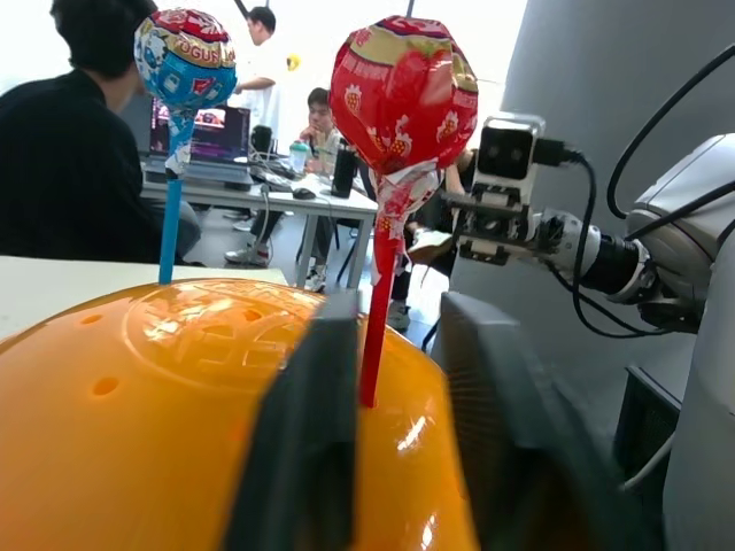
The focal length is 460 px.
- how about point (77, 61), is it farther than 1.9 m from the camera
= No.
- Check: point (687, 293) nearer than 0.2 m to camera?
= No.
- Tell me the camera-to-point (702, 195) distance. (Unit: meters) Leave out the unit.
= 0.338
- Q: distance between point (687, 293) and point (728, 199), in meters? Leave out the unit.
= 0.089
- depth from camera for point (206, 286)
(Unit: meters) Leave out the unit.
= 0.172
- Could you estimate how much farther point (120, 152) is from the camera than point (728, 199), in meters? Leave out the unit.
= 0.596
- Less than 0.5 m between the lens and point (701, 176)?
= Yes.
